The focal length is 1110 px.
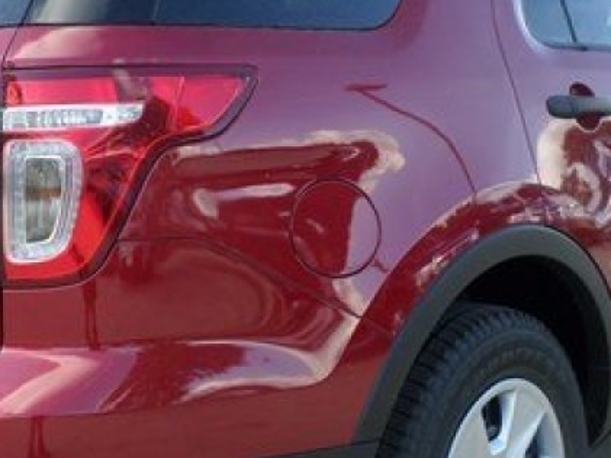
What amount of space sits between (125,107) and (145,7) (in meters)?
0.20

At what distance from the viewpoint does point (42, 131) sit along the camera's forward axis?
1748 mm

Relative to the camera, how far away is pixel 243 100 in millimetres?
1880

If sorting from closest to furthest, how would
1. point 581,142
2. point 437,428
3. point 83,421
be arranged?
point 83,421
point 437,428
point 581,142

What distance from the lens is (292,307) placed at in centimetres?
192

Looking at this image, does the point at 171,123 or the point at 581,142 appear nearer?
the point at 171,123

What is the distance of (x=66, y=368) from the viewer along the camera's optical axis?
1.74m

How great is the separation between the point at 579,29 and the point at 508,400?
971 millimetres

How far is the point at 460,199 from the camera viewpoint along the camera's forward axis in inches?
87.8

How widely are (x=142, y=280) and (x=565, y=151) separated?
119cm

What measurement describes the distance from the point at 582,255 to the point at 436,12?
2.24 ft

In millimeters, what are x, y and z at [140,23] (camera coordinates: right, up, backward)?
(-277, 343, -1834)

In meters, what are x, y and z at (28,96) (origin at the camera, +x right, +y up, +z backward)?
(-0.45, 0.21, -1.76)

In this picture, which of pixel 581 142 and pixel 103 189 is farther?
pixel 581 142

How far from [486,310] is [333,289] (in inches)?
21.5

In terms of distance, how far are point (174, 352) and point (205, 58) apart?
50 centimetres

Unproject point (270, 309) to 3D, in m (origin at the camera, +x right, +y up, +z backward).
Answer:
(-0.06, -0.14, -1.90)

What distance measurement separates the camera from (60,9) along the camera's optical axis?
1.84 m

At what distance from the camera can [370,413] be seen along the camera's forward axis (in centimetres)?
205

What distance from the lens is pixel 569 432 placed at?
8.53ft

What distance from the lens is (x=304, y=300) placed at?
1.93 meters

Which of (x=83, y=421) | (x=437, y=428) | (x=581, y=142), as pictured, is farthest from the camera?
(x=581, y=142)
